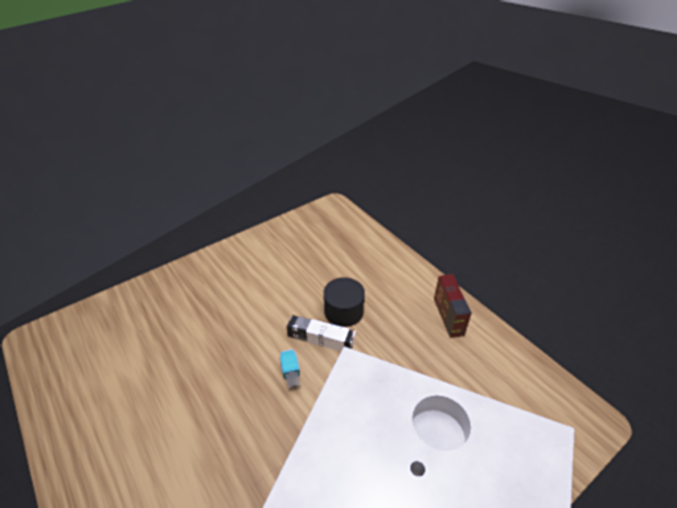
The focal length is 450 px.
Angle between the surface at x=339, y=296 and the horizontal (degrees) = 0
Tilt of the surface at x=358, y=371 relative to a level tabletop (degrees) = 0
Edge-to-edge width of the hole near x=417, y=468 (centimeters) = 1.2
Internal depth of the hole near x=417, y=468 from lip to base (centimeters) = 2.2
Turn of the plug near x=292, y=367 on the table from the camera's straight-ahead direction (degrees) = 15
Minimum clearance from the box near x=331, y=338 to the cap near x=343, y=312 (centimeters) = 1.3
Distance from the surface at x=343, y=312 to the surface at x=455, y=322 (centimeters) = 11.3
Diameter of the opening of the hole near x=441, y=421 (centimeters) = 4.8
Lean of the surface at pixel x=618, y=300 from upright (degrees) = 90
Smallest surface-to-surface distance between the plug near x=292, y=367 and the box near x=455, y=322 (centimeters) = 15.8
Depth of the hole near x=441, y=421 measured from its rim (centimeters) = 2.6
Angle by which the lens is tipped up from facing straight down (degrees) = 47
